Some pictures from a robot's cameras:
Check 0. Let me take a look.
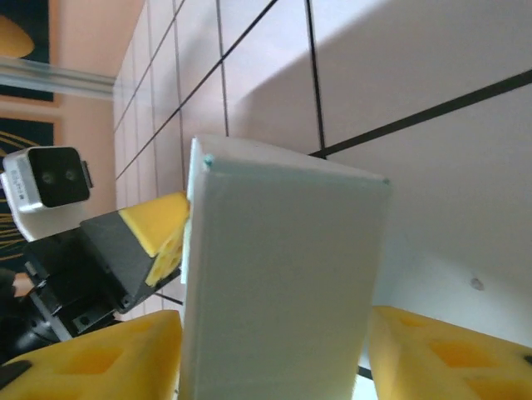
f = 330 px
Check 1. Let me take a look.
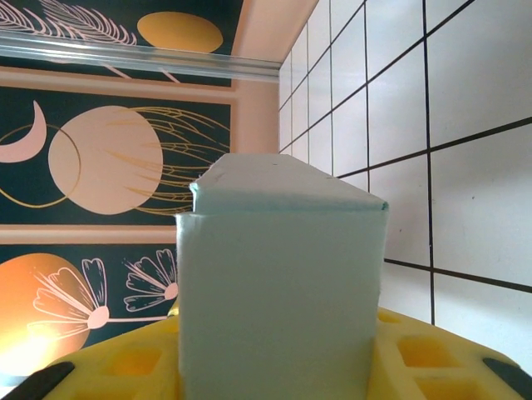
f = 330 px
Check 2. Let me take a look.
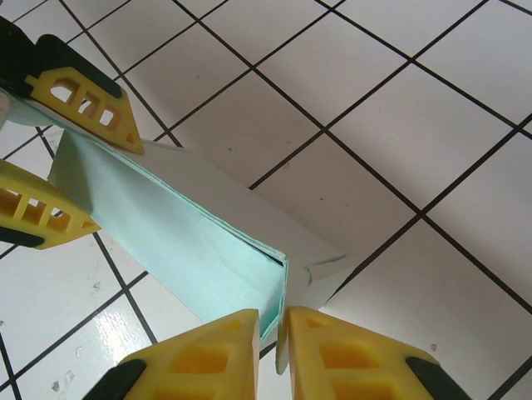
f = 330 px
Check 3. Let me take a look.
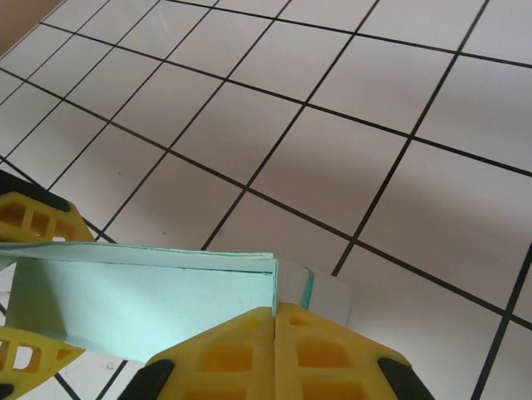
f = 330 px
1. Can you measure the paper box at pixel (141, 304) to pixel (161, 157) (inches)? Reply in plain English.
That's roughly 8.7 in.
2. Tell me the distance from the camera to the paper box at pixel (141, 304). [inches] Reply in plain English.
5.0 in from the camera.
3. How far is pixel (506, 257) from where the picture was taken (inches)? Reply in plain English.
Pixel (506, 257) sits about 8.2 in away.
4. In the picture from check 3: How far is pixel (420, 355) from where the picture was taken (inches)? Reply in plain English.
I'd say 7.7 in.
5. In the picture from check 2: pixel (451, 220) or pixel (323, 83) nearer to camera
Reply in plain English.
Pixel (451, 220) is closer to the camera.
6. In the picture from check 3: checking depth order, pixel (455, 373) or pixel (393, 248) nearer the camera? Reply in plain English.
Pixel (455, 373) is closer to the camera.
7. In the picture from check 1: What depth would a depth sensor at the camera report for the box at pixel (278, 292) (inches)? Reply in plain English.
The box at pixel (278, 292) sits about 2.3 in away.
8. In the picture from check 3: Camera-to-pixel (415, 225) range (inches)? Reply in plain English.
Looks like 9.1 in.
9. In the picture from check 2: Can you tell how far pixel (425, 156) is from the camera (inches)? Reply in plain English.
9.7 in or so.
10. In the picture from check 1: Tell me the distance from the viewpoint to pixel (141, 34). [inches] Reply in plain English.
Around 27.9 in.
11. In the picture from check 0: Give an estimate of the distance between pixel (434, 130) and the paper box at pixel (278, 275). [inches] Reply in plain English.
roughly 3.1 in
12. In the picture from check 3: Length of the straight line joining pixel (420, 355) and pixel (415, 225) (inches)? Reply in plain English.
Around 3.3 in.
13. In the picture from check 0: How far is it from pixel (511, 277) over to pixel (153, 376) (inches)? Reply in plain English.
That's roughly 4.0 in.
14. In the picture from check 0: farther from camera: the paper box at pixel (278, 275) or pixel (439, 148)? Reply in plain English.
That's pixel (439, 148).
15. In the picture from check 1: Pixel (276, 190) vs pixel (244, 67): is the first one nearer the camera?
yes
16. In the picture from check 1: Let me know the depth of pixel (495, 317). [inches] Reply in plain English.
The depth is 8.4 in.
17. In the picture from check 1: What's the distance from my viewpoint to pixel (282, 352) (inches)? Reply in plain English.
2.5 in from the camera.
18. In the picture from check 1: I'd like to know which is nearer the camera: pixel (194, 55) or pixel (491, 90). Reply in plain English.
Should be pixel (491, 90).
